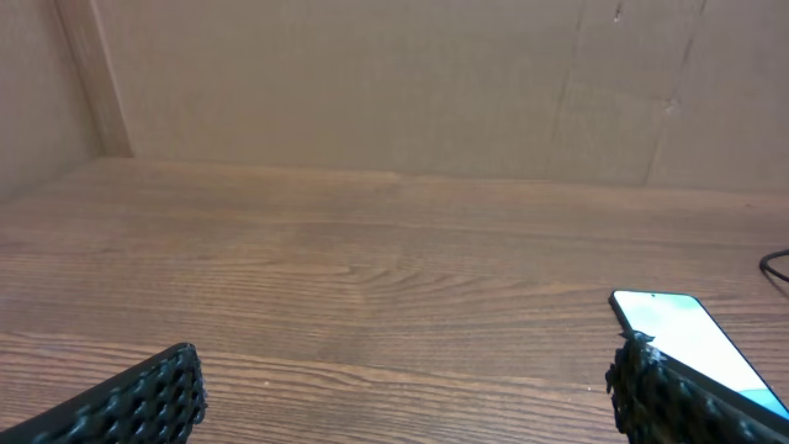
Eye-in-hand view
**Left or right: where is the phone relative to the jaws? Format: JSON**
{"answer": "right"}

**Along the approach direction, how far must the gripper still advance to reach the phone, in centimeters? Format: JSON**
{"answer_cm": 20.1}

